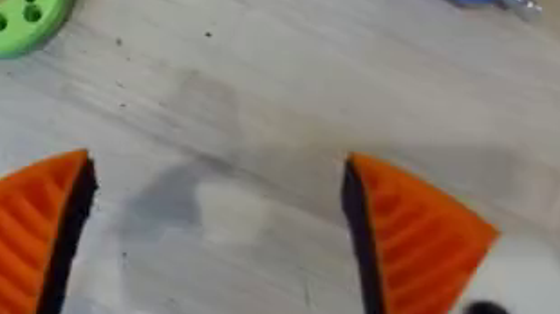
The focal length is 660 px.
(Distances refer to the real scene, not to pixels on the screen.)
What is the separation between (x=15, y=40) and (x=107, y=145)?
74 millimetres

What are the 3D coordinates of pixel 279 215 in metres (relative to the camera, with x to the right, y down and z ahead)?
(-0.001, 0.033, 0.367)

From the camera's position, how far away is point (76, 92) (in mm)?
357

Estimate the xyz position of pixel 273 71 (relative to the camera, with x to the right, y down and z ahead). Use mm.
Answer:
(-4, -47, 369)

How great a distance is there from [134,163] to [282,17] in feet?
0.38

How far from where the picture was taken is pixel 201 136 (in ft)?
1.19

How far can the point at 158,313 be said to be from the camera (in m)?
0.36

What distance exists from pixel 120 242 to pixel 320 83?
142mm

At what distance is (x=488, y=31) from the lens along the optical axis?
0.38 meters

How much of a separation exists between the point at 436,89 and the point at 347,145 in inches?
2.26

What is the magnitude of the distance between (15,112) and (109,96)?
2.10 inches

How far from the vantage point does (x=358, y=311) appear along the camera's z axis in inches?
14.60

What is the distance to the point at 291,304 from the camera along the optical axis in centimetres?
36.7

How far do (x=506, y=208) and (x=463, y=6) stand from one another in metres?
0.11

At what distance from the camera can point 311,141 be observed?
370 mm

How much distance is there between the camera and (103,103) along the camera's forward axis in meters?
0.36

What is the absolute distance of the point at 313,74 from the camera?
371mm

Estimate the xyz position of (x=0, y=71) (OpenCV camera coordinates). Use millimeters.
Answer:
(-155, -48, 353)
